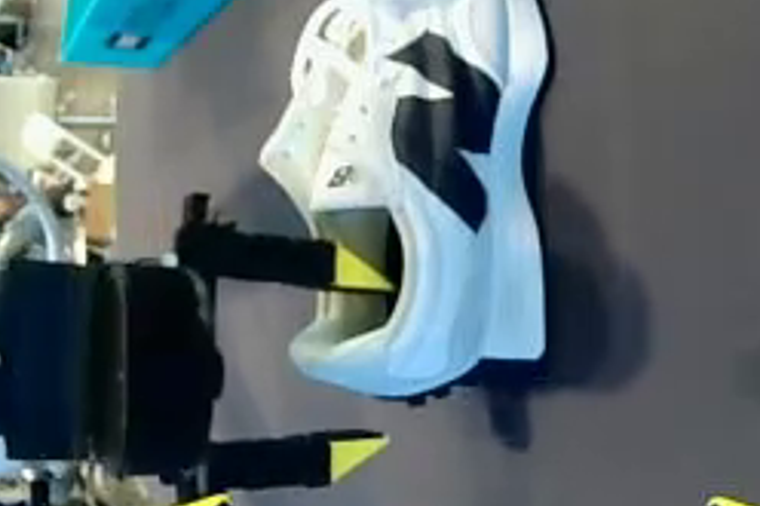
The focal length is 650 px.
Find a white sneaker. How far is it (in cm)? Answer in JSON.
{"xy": [418, 72], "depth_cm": 29.6}
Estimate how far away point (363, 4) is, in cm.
29.8
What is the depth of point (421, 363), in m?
0.29
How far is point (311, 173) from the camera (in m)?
0.31
